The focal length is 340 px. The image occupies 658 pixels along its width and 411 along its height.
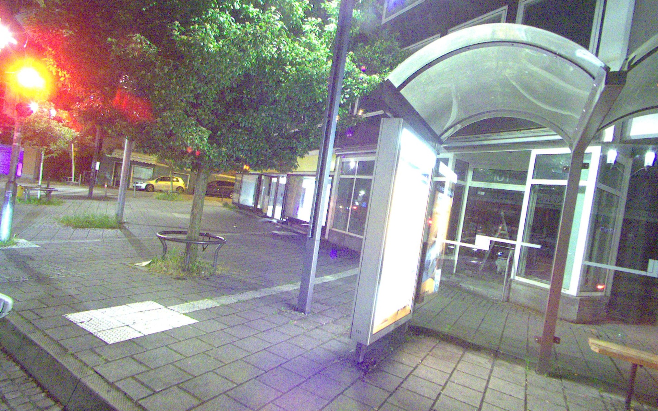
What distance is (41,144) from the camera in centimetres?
1329

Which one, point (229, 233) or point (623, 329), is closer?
point (623, 329)

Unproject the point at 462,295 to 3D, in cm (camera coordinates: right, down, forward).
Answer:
(264, 155, 678)

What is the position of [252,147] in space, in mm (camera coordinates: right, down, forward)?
(-1301, -1079, 5662)

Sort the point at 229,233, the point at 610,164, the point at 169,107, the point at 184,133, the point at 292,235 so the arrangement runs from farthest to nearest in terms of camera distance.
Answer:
the point at 292,235, the point at 229,233, the point at 610,164, the point at 184,133, the point at 169,107

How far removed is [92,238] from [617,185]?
36.8 ft

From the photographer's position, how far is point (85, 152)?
26204mm

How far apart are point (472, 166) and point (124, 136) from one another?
7.66 metres

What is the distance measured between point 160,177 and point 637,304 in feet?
100

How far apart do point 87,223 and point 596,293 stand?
12142mm

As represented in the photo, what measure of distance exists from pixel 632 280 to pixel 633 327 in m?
0.82

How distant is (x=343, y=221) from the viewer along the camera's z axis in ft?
41.5

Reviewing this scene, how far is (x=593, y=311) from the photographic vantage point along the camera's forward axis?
6.08m

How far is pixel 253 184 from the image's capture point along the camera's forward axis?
74.2ft

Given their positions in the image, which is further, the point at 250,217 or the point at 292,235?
the point at 250,217

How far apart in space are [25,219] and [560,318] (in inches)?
515

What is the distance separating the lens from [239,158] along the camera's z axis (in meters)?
6.07

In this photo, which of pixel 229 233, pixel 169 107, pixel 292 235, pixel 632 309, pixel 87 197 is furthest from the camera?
pixel 87 197

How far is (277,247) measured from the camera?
977 centimetres

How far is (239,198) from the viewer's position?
26.3m

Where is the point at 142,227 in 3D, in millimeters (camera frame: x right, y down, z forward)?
(-5769, 385, 10344)

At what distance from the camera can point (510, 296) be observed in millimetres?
6776

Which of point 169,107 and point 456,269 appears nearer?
point 169,107
